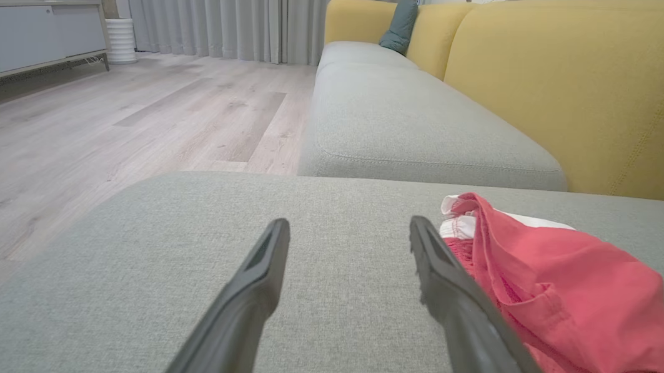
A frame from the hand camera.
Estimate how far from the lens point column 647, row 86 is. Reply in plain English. The estimated depth of point column 647, row 86 from the camera is 19.9 inches.
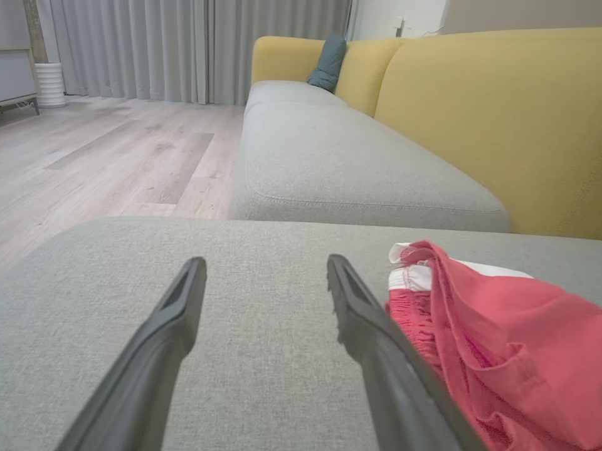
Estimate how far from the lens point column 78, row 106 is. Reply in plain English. The estimated depth of point column 78, row 106 from the camera is 104.8 inches.
